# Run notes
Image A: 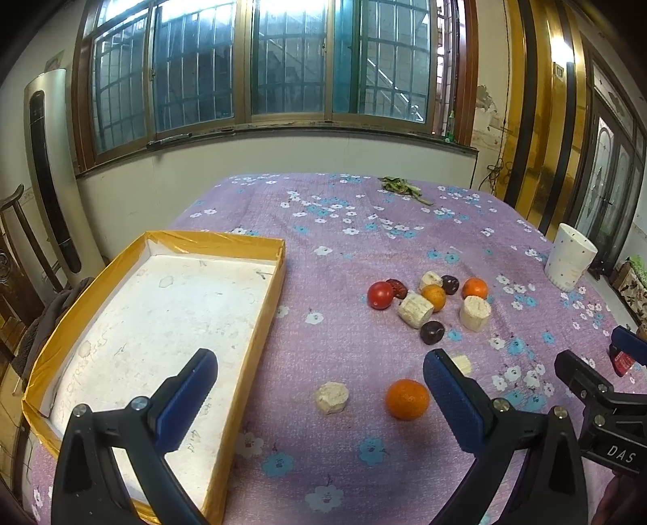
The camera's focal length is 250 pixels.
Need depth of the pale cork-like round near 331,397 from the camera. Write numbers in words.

seventeen centimetres

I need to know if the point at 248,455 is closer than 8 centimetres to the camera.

no

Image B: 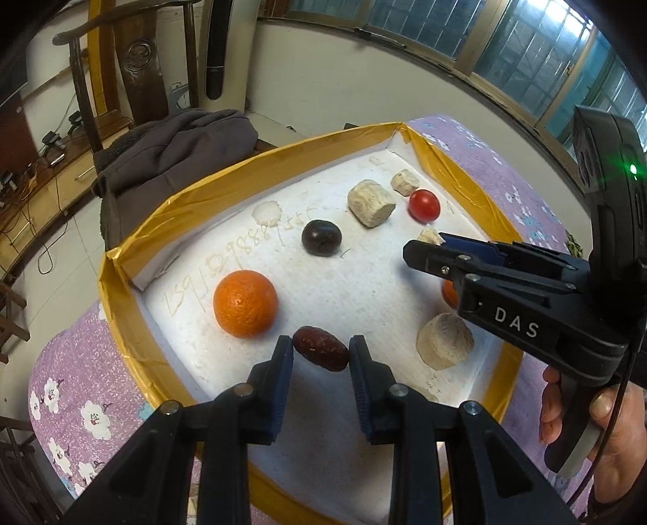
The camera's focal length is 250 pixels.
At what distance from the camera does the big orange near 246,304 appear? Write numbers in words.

eleven centimetres

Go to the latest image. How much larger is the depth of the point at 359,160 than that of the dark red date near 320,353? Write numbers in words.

twelve centimetres

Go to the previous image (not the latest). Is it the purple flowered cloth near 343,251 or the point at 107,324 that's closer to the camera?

the point at 107,324

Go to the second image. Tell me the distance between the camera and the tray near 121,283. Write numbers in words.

ten centimetres

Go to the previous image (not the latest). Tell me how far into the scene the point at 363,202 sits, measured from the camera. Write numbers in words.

fifty-two centimetres

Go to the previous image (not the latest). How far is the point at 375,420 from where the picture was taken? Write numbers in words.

seventeen centimetres

